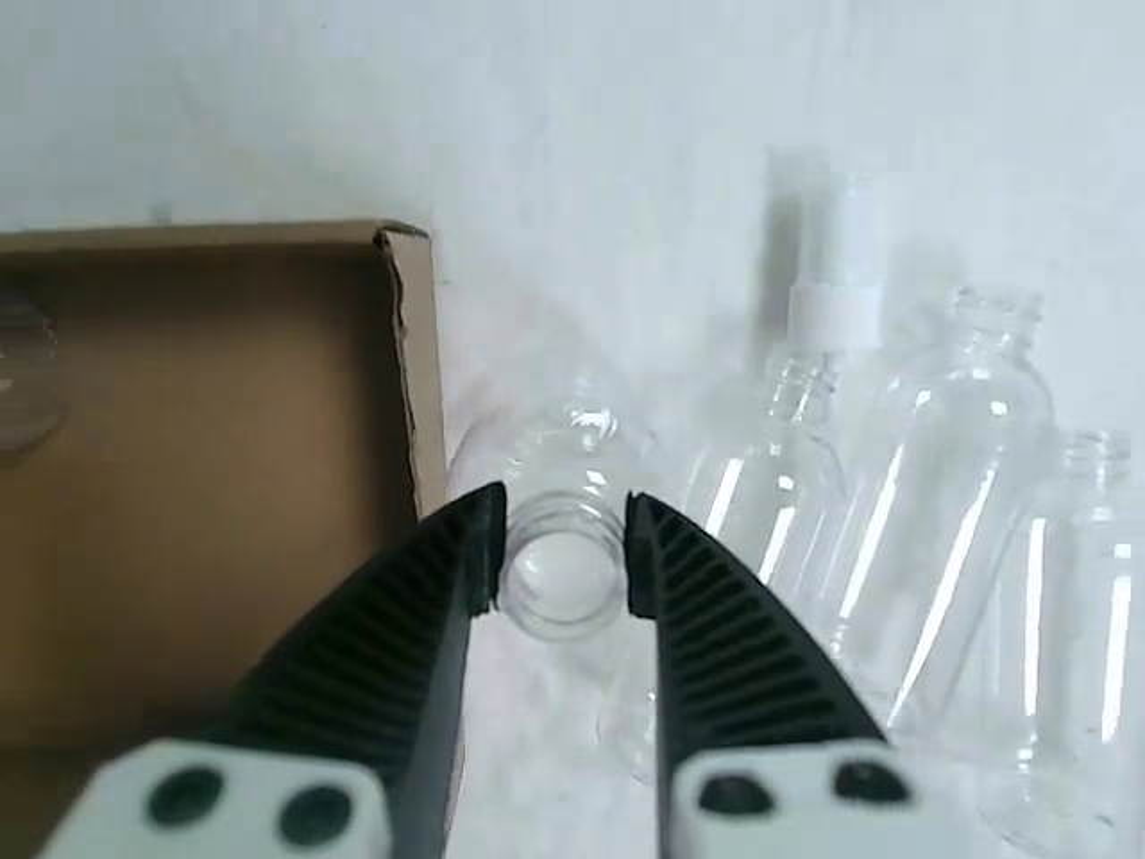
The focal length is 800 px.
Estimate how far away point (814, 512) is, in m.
0.23
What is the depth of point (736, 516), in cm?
23.2
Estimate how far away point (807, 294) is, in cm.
22.3
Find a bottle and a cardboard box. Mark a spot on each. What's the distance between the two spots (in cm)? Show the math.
Bottle: at (952, 451), depth ≈ 23.5 cm
Cardboard box: at (244, 446), depth ≈ 22.7 cm
Difference in the image plane ≈ 20.2 cm
Depth difference = 23.5 - 22.7 = 0.8 cm
Total distance = √(difference in the image plane² + depth difference²) = √(20.2² + 0.8²) = 20.2 cm
